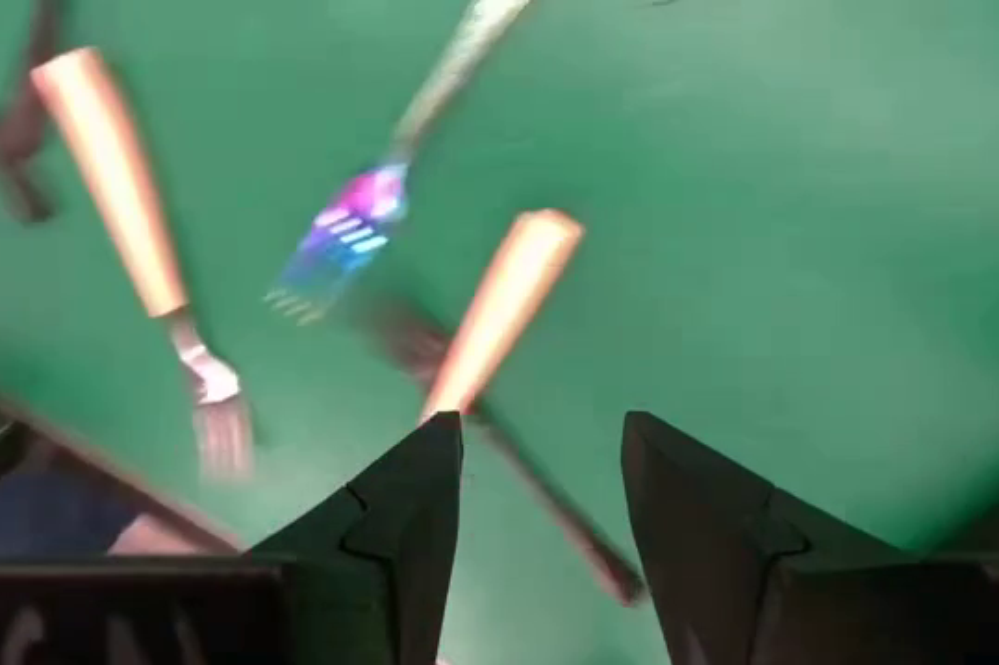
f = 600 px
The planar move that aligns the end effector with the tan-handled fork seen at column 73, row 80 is 180 millimeters left and 69 millimeters up.
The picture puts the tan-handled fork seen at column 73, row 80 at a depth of 245 millimeters.
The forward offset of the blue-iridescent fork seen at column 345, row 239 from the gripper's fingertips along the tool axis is 168 millimeters.
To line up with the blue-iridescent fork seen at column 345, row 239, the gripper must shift left.
